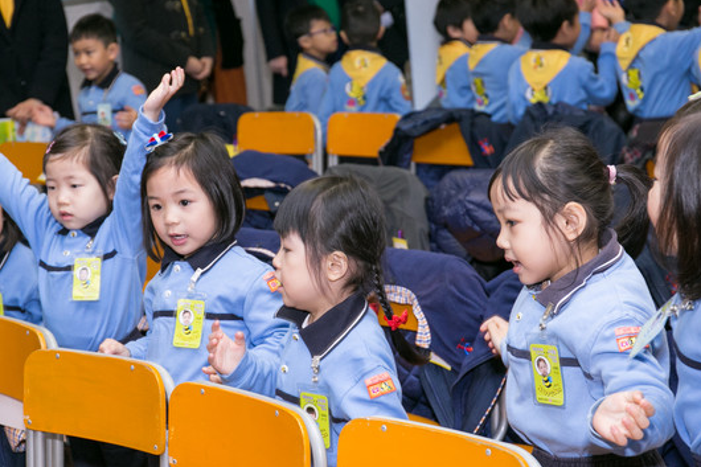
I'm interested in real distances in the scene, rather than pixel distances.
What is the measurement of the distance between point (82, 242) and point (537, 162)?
145cm

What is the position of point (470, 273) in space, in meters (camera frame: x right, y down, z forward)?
(0.32, 0.11, 2.60)

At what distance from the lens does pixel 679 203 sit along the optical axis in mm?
1676

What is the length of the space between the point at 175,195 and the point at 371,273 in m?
0.60

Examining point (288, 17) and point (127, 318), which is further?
point (288, 17)

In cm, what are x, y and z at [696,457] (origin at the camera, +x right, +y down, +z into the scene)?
(63, 41, 177)

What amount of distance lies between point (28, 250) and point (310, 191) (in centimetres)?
133

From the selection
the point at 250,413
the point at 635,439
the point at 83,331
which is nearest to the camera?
the point at 635,439

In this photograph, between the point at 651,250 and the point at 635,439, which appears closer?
the point at 635,439

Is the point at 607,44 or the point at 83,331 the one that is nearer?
the point at 83,331

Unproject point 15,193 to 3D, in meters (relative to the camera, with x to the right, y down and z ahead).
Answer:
(-1.01, -0.12, 2.86)

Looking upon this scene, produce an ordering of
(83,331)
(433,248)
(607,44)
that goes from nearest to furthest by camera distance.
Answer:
(83,331) < (433,248) < (607,44)

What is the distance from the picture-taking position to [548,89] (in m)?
4.73

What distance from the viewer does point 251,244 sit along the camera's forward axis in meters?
2.93

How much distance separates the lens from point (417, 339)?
2488 mm

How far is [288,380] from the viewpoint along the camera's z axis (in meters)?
2.15

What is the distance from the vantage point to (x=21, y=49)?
535 cm

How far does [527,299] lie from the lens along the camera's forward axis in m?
2.00

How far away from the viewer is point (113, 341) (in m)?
2.51

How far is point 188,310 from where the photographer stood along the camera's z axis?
2435mm

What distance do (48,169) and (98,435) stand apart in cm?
96

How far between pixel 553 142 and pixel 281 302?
84 cm

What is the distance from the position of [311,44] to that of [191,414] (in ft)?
15.0
